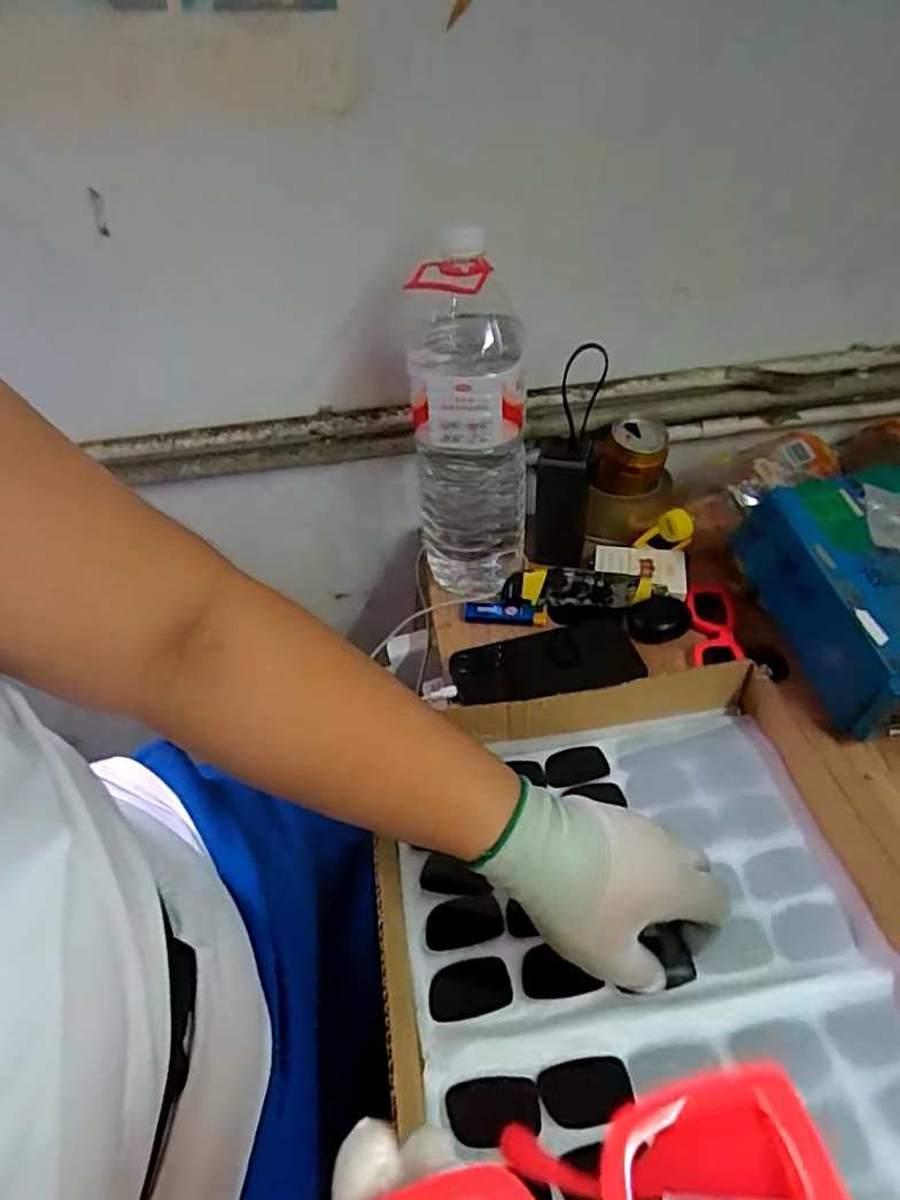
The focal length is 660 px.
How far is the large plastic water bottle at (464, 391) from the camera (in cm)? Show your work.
Opposite edges: (459, 225), (478, 599)
Real span ≈ 33.4 cm
Span in the image = sqrt((478 - 459)^2 + (599 - 225)^2) = 374 px
Depth = focal length * real span / span in the image = 660 * 33.4 / 374 = 58.9 cm
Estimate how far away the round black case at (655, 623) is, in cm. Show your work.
Opposite edges: (626, 620), (691, 620)
Real span ≈ 6.1 cm
Span in the image = 691 - 626 = 65 px
Depth = focal length * real span / span in the image = 660 * 6.1 / 65 = 61.9 cm
